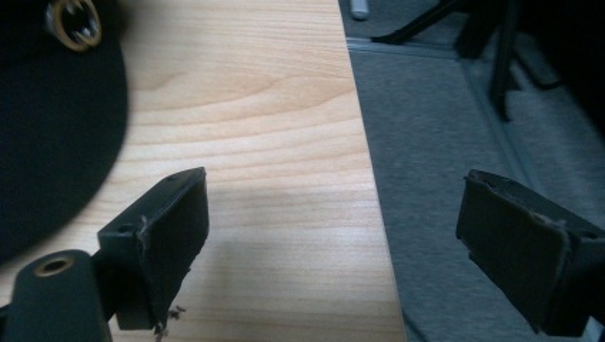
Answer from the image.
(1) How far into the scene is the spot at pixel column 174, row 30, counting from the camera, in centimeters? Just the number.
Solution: 19.1
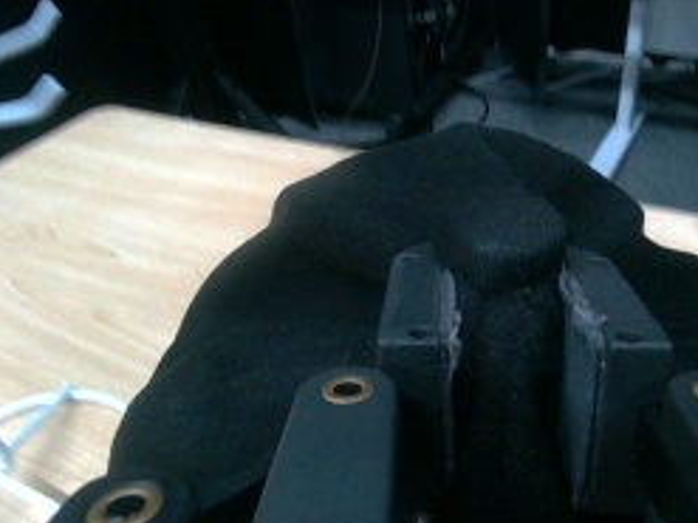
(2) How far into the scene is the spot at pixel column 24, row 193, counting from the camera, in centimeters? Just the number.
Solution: 60.5
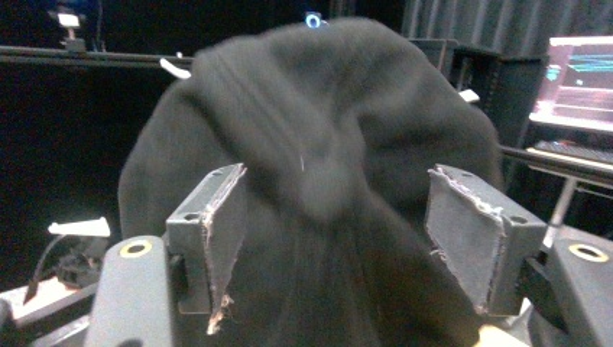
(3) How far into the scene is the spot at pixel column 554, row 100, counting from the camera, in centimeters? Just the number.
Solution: 131.7
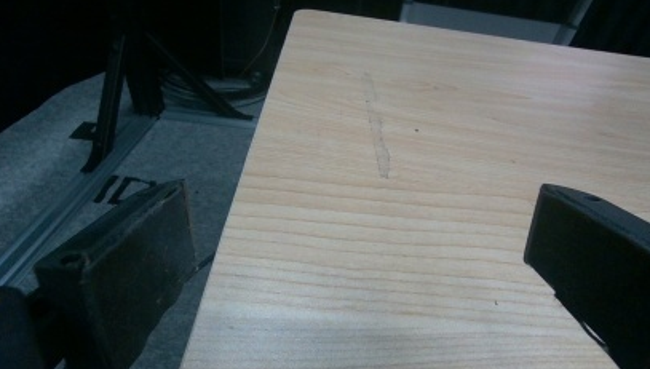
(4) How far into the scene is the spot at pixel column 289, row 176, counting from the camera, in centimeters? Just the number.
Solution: 19.6
